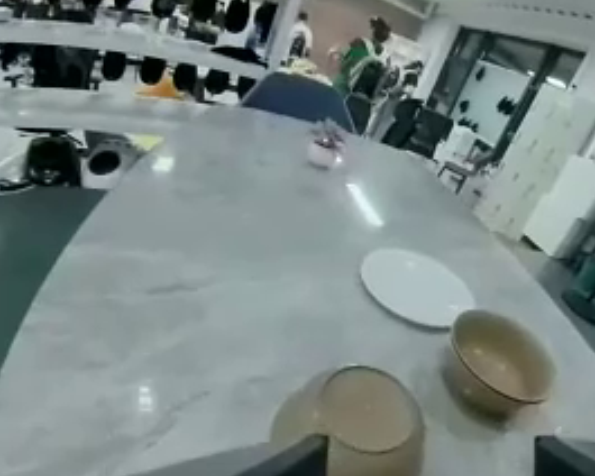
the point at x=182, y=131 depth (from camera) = 0.72 meters.
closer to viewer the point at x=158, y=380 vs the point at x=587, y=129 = The point at x=158, y=380.
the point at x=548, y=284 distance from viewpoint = 2.17 meters.
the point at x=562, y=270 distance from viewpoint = 2.46 meters.
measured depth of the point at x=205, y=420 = 0.23 meters.
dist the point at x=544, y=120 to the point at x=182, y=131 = 3.70 meters.
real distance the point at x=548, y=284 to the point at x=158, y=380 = 2.84 meters.
